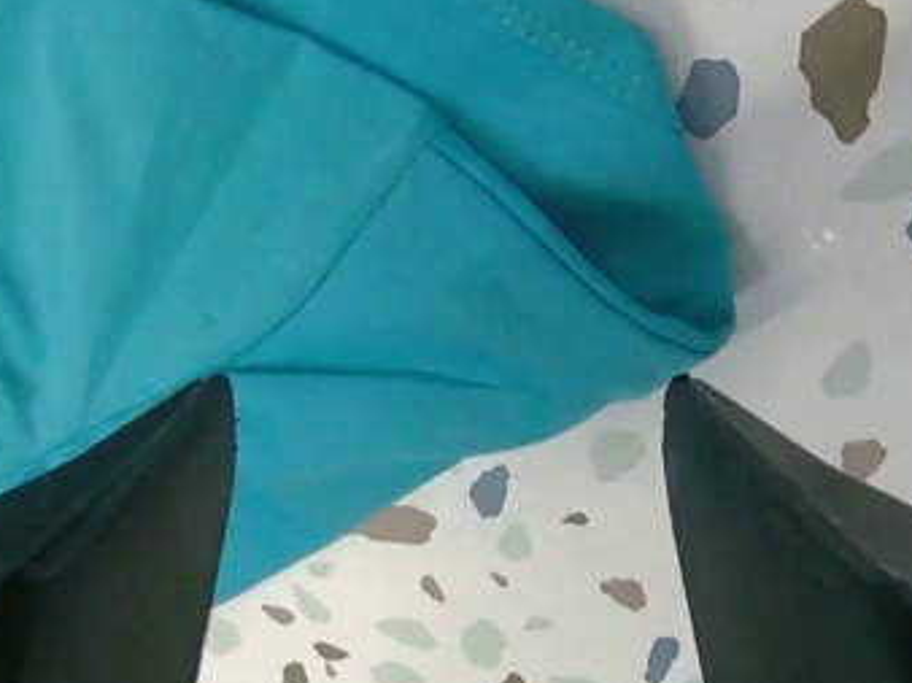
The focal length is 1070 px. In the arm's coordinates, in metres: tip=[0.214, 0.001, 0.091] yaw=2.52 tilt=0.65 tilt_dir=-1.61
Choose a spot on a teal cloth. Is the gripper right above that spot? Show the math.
Teal cloth: pixel (238, 101)
Going straight down, the gripper lands at: (600, 229)
Gap right in the picture ≈ -0.082 m
Gap up in the picture ≈ 0.022 m
Picture right, in the arm's axes = (cos(yaw), sin(yaw)) = (cos(2.52), sin(2.52)) = (-0.813, 0.582)
Picture up, in the arm's axes = (-sin(yaw), cos(yaw)) = (-0.582, -0.813)
Move = gap right · picture right + gap up · picture up = -0.082 · (-0.813, 0.582) + 0.022 · (-0.582, -0.813) = (0.054, -0.066) m
Target = tip + move = (0.214, 0.001) + (0.054, -0.066) = (0.268, -0.065) m
Length of the move = √(0.054² + (-0.066)²) = 0.085 m
Lined up (within 0.02 m)? 0.085 ≥ 0.02, so no
